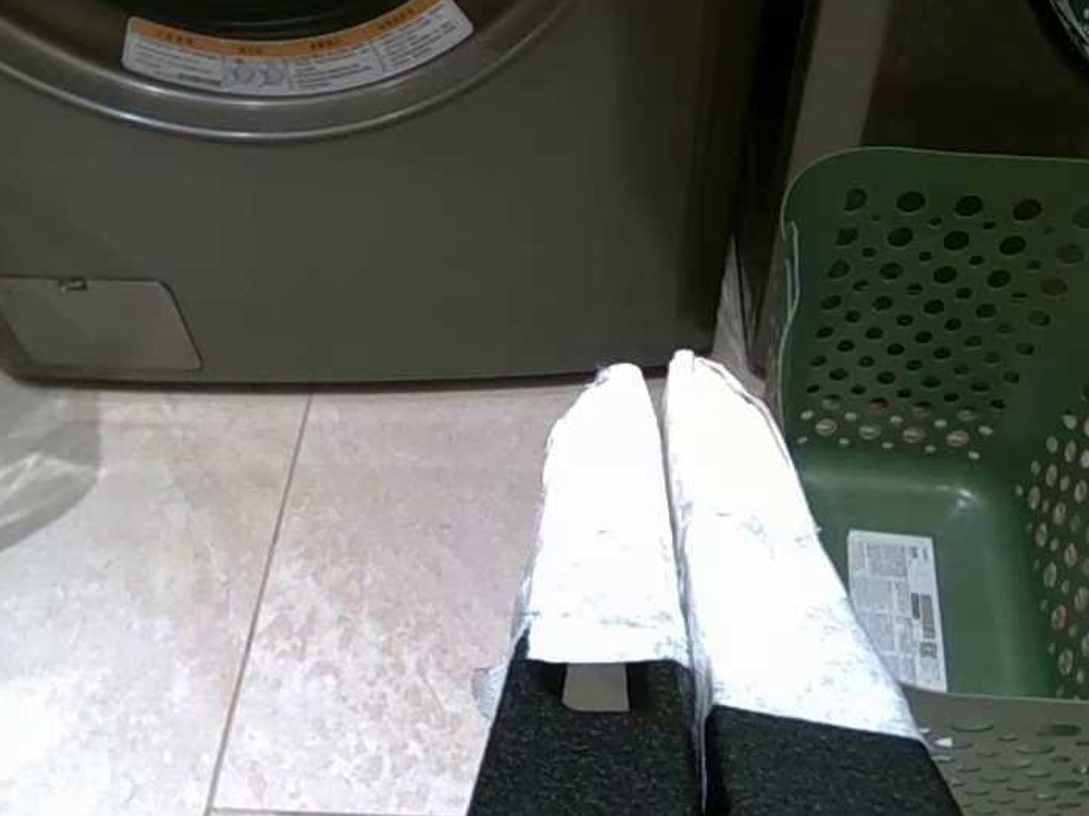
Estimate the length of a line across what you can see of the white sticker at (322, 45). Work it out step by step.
Actual size: about 24.2 cm
Edges: (124, 66), (471, 30)
Apparent size = sqrt((471 - 124)^2 + (66 - 30)^2) = 349 px
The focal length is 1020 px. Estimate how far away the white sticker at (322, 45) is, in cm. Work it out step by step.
Depth = focal length * actual size / apparent size = 1020 * 24.2 / 349 = 70.7 cm
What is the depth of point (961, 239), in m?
0.700
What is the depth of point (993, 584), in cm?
81.7
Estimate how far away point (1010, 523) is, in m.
0.831
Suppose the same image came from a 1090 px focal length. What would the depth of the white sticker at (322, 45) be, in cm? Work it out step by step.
Depth = focal length * actual size / apparent size = 1090 * 24.2 / 349 = 75.6 cm
